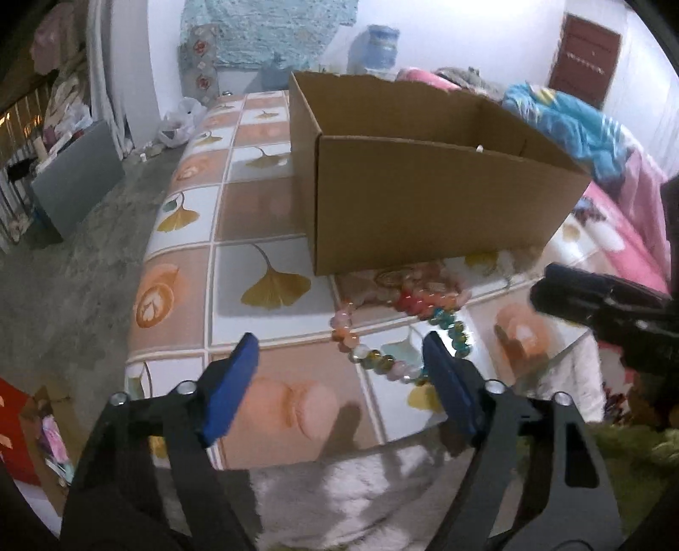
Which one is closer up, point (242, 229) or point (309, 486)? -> point (309, 486)
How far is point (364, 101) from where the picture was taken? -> 30.3 centimetres
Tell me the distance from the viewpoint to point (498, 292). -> 20.7 centimetres
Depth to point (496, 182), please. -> 15.7 centimetres
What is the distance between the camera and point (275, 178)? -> 28.0 centimetres
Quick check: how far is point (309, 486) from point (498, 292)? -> 21.6 centimetres
